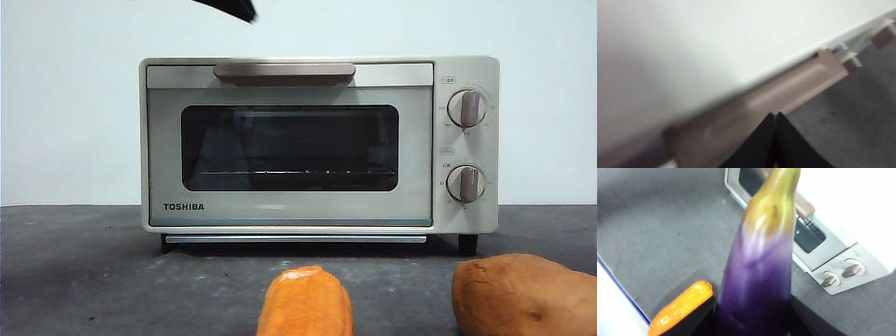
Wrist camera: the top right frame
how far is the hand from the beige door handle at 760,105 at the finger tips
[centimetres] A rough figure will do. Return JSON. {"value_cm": 5}
